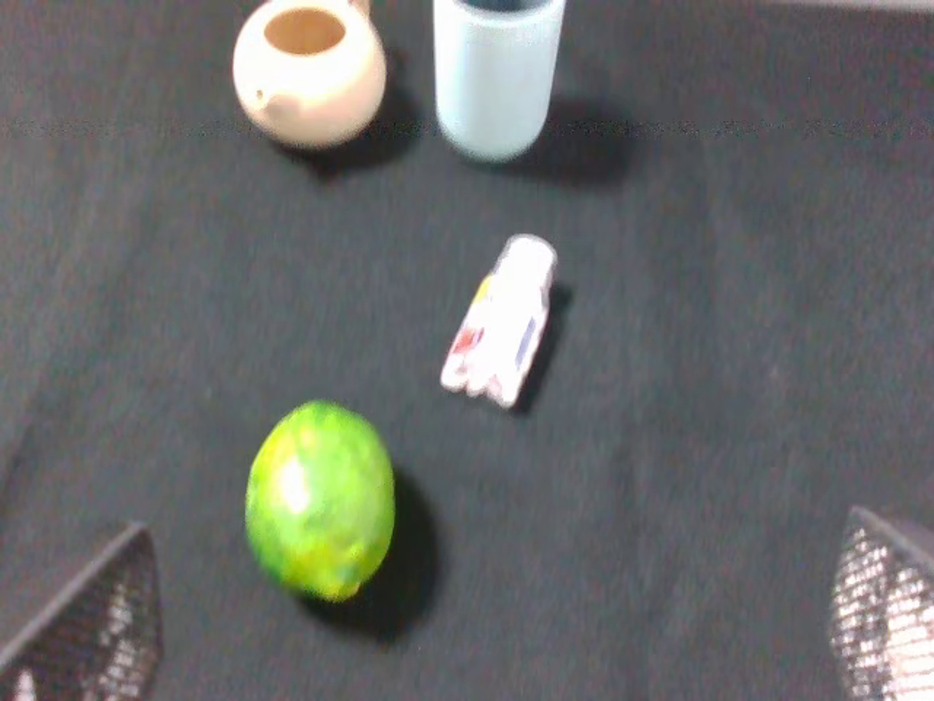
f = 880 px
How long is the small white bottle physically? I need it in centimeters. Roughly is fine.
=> About 9 centimeters
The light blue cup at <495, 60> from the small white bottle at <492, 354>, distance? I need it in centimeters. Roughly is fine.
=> About 16 centimeters
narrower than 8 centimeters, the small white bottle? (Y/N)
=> Y
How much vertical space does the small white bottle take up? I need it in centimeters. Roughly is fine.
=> About 3 centimeters
